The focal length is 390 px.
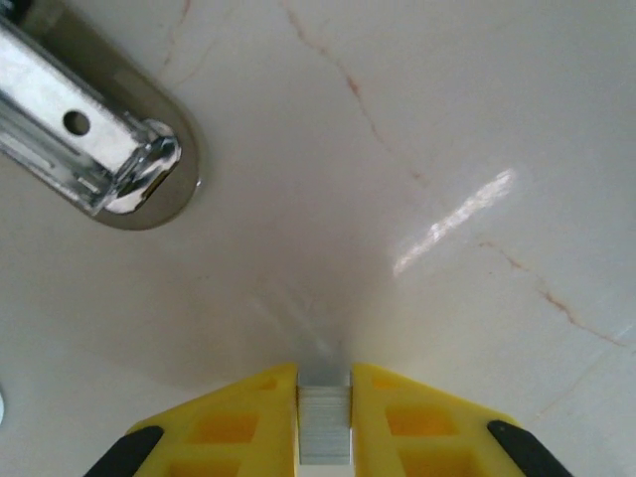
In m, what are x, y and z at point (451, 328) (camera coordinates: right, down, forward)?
(0.034, 0.023, 0.099)

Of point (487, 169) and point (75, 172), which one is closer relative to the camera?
point (75, 172)

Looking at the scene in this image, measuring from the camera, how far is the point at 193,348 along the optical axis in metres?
0.09

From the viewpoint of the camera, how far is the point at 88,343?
90 millimetres

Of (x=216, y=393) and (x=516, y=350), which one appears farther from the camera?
(x=516, y=350)

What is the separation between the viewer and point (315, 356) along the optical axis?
9.7 centimetres

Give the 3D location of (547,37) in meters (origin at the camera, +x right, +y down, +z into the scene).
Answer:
(0.047, -0.041, 0.079)

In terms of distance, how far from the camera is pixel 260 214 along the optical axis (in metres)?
0.08

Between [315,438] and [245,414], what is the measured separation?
0.102 ft

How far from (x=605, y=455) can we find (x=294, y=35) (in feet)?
0.49

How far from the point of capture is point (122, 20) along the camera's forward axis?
0.07m

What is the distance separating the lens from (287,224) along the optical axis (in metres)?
0.09

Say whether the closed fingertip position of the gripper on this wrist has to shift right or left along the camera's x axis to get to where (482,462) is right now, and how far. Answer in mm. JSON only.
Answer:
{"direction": "right", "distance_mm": 21}

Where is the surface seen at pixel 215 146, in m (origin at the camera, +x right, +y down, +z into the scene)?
(-0.021, -0.018, 0.079)

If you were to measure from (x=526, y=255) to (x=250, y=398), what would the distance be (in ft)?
0.23

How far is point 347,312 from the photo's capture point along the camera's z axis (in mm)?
94

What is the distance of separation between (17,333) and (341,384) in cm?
7.7

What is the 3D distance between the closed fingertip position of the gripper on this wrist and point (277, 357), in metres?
0.01

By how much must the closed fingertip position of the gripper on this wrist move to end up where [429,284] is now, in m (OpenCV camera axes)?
(0.025, -0.024, 0.000)

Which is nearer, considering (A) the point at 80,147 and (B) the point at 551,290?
(A) the point at 80,147

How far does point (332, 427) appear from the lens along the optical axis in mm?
94

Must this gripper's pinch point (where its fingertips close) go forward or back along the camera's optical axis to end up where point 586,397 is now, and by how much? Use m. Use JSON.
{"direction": "forward", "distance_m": 0.017}

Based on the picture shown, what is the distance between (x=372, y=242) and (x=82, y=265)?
64 millimetres

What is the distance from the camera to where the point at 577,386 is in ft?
0.36

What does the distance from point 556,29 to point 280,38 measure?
5.6 centimetres
